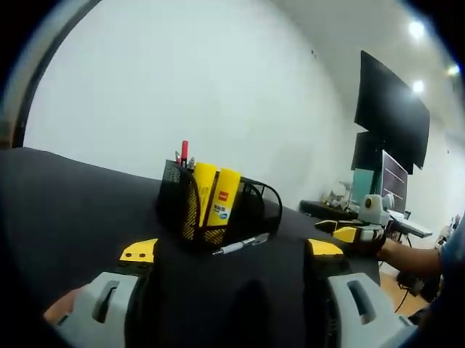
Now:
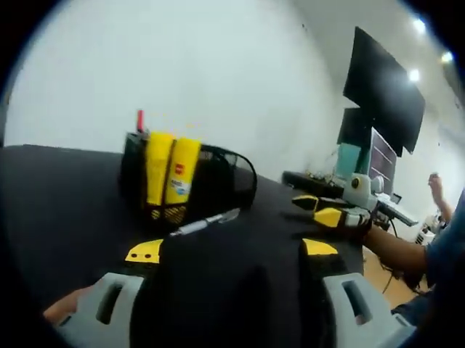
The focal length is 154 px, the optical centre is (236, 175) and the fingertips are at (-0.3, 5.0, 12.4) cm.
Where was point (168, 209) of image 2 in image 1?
[211, 230]
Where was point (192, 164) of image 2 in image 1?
[234, 193]
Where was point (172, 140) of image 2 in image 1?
[215, 170]
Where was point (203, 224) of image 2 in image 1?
[240, 245]
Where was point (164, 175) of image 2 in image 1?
[208, 201]
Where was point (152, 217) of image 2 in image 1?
[190, 237]
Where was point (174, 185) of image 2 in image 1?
[217, 210]
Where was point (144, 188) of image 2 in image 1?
[188, 211]
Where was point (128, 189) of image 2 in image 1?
[166, 212]
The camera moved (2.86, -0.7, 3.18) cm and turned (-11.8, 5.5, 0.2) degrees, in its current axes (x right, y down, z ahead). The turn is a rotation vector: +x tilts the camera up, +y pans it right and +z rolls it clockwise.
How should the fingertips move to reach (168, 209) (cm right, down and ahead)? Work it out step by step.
Same point in image 1: (211, 230)
Lens distortion: too large to triangulate
Estimated depth: about 17.0 cm
Right of the camera: about -8.1 cm
Down from the camera: about 4.1 cm
Offset = (right, down, depth) - fingertips = (-8.1, 4.1, 17.0) - (-0.3, 5.0, 12.4) = (-7.8, -0.9, 4.6) cm
Between the fingers? no
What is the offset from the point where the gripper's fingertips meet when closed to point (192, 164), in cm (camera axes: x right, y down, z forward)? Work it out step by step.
Same point in image 1: (234, 193)
Lens distortion: small
Without the rotation = (234, 193) rotated by (11.8, -5.5, -0.2) degrees = (219, 161)
Disparity in x = 219 - 192 = 27 px
Pixels from centre = 219 - 236 = -17 px
Depth = (focal length * move right - pixels from centre * move ahead) / disparity = (154 * 2.86 - (-17) * 3.18) / 27 = (440.44 - (-54.06)) / 27 = 494.5 / 27 = 18.3 cm
Right of the camera = (x - centre x) * depth / focal length = (192 - 236) * 18.3 / 154 = -5.2 cm
Down from the camera = (y - centre y) * depth / focal length = (164 - 175) * 18.3 / 154 = -1.3 cm
Offset = (right, down, depth) - fingertips = (-5.2, -1.3, 18.3) - (-0.3, 5.0, 12.4) = (-4.9, -6.3, 5.9) cm
Between the fingers? no
